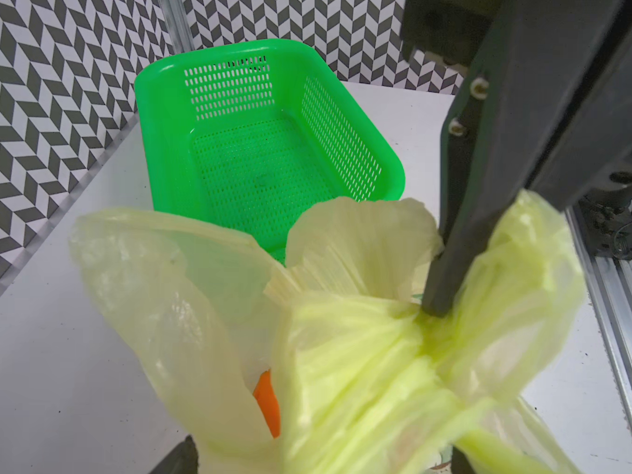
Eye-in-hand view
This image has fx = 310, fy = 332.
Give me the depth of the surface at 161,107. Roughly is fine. 44 centimetres
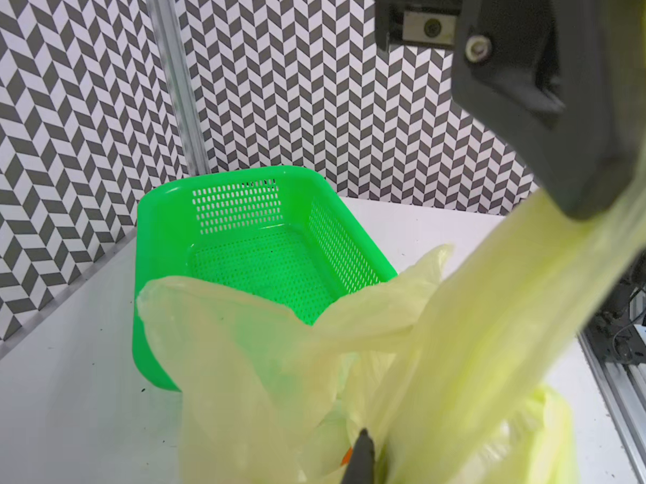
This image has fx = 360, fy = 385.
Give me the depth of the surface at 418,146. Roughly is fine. 71 centimetres
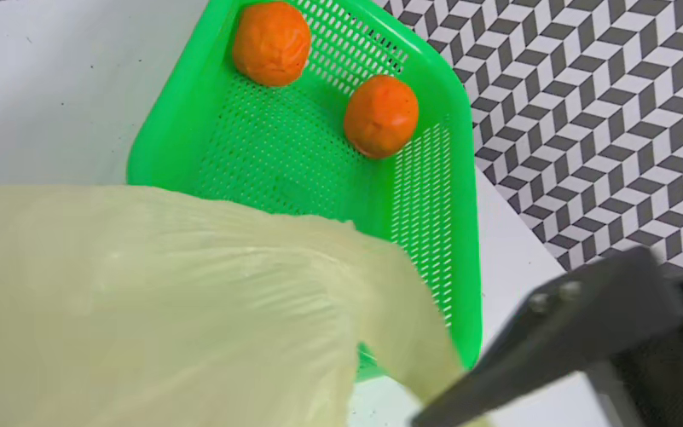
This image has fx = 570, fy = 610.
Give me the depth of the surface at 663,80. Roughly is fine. 66 centimetres
